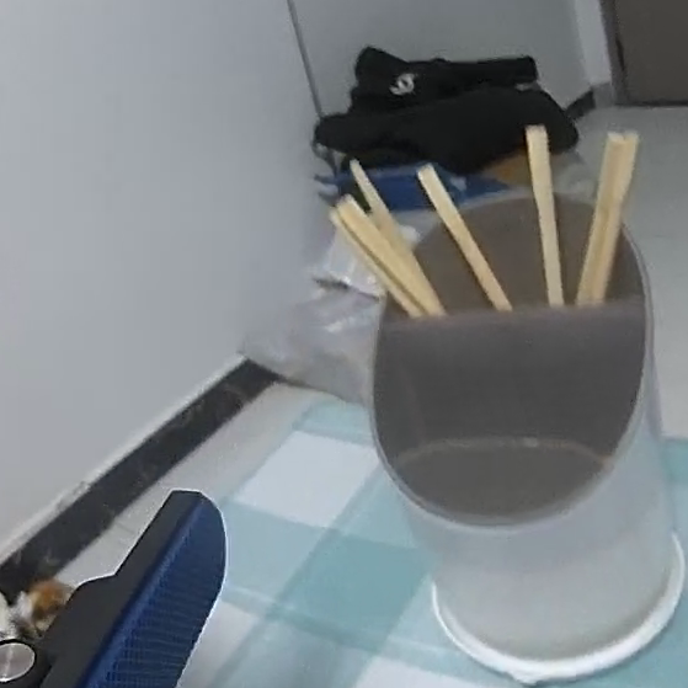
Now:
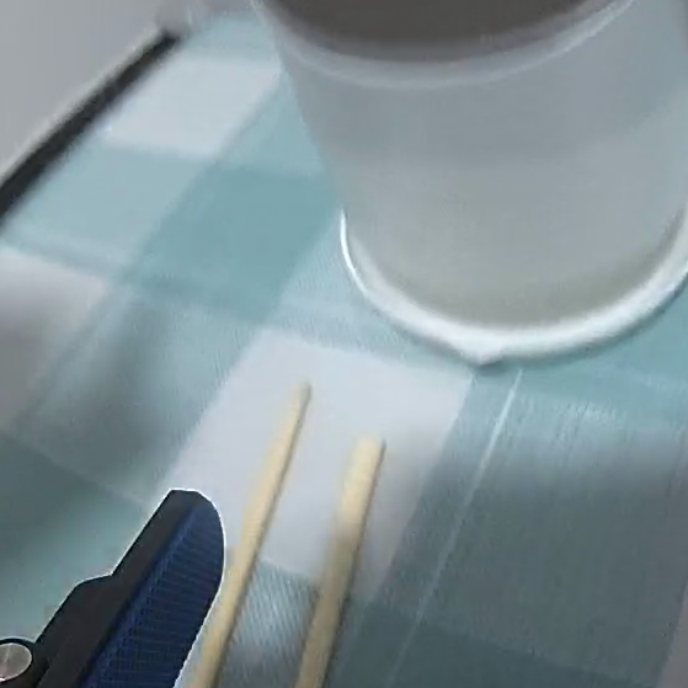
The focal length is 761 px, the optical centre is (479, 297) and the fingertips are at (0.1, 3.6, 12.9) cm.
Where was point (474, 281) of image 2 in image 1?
[525, 633]
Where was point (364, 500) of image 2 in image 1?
out of view
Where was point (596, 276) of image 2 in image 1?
[607, 625]
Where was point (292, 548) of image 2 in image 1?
out of view
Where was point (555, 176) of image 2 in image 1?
[572, 577]
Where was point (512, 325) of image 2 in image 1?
[551, 659]
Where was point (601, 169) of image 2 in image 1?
[600, 570]
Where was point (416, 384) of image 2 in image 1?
out of view
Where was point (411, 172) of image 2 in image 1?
[485, 575]
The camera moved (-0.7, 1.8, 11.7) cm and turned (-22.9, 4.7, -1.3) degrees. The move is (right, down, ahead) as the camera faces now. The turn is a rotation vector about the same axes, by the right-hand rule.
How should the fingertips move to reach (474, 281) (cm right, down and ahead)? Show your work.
Same point in image 1: (525, 633)
Lens distortion: too large to triangulate
Depth by eye ≈ 19.5 cm
Right of the camera = (x - centre x) × depth / focal length = (474 - 479) × 19.5 / 761 = -0.1 cm
Down from the camera = (y - centre y) × depth / focal length = (281 - 297) × 19.5 / 761 = -0.4 cm
Offset = (right, down, depth) - fingertips = (-0.1, -0.4, 19.5) - (0.1, 3.6, 12.9) = (-0.2, -4.0, 6.6) cm
Would closing now pinch that exact spot? no
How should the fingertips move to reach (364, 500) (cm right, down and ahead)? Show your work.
Same point in image 1: out of view, so can't triangulate
Depth by eye ≈ 19.3 cm
Right of the camera ≈ -3.0 cm
Down from the camera ≈ 5.3 cm
Offset = (right, down, depth) - fingertips = (-3.0, 5.3, 19.3) - (0.1, 3.6, 12.9) = (-3.1, 1.7, 6.4) cm
Would closing now pinch that exact spot? no
